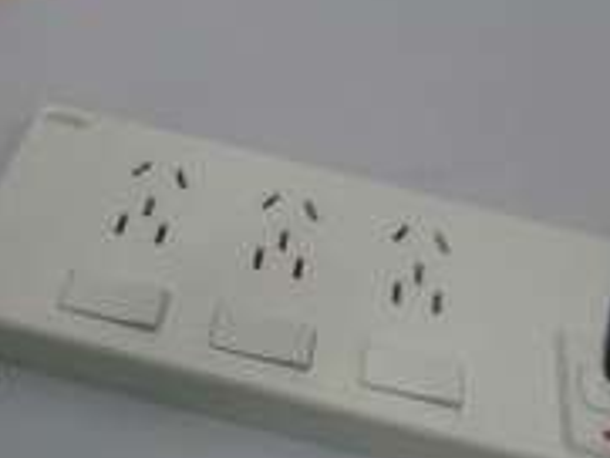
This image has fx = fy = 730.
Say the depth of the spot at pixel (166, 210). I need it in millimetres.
about 230 millimetres

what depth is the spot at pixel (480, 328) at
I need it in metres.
about 0.231 metres

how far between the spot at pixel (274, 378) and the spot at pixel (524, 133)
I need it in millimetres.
about 177 millimetres

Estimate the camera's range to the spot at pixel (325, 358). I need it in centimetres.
about 21.3 centimetres

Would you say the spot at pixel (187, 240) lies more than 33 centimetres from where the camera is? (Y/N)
N

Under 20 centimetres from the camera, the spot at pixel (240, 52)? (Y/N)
N

